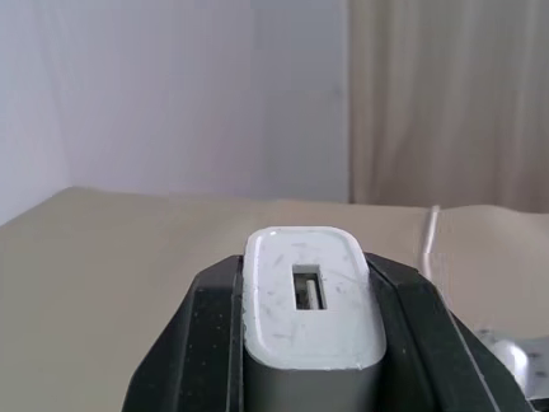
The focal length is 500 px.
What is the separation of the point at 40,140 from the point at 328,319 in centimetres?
84.3

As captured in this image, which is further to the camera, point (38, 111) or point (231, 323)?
point (38, 111)

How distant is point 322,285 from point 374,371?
1.7cm

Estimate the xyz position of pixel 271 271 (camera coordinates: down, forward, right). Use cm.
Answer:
(1.1, 8.3, -0.1)

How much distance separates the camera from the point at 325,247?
0.296 ft

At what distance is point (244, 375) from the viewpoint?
2.86 inches

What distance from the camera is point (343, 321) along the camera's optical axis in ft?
0.247

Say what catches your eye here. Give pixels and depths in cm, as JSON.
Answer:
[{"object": "white charger", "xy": [309, 347], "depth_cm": 7.1}]

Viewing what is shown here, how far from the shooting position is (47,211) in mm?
793

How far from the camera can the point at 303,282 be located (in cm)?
8.5

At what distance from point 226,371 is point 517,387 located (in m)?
0.036

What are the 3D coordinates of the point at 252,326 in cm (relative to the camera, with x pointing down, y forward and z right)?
(1.8, 7.3, -0.3)

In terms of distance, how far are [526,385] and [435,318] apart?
238 mm

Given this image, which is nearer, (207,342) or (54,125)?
(207,342)

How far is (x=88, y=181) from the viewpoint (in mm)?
917

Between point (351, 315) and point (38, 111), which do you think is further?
point (38, 111)

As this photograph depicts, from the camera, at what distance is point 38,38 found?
0.801 metres

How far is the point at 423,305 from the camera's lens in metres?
0.074
